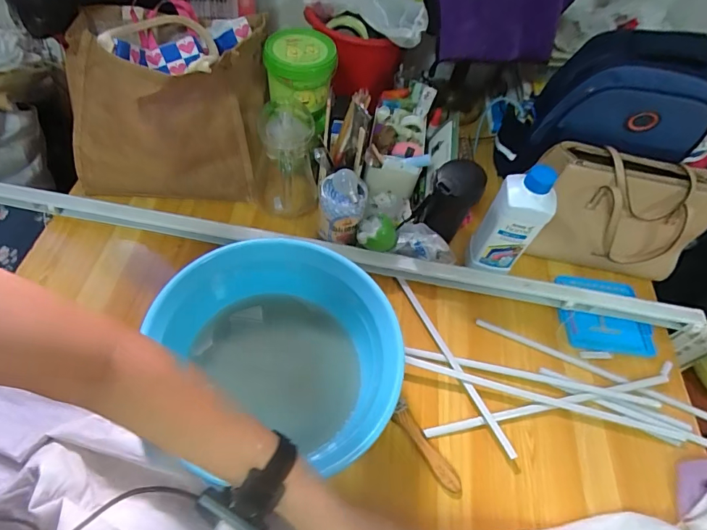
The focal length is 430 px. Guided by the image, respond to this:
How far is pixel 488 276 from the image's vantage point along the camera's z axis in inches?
32.00

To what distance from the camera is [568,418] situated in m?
0.709

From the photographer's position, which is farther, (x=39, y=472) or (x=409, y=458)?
(x=409, y=458)

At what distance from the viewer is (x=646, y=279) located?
88.6 centimetres

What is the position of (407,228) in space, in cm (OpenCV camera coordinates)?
(9.5, -6.7, 80.1)

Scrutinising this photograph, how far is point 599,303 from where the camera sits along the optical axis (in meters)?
0.811

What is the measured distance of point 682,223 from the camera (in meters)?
0.789

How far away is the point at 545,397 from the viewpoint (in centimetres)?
72.0

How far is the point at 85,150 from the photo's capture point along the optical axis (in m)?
0.717

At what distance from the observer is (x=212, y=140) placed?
77.5cm

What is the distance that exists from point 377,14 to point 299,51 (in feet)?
0.712

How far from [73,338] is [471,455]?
0.576 metres

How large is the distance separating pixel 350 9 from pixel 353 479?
0.822 meters

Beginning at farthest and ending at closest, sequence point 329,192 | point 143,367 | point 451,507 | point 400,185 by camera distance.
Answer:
point 400,185 → point 329,192 → point 451,507 → point 143,367

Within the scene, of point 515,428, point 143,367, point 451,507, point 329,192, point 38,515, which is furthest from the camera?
point 329,192

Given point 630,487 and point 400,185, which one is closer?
point 630,487

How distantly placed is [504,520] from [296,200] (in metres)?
0.645

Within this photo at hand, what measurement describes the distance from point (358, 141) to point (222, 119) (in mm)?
247

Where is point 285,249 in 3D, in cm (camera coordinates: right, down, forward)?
(-10.9, -2.5, 66.9)

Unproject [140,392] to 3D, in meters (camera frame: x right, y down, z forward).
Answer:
(-0.177, 0.105, 0.341)

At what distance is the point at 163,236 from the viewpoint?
0.772m

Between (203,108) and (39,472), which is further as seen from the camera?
(203,108)

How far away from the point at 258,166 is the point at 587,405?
712 mm
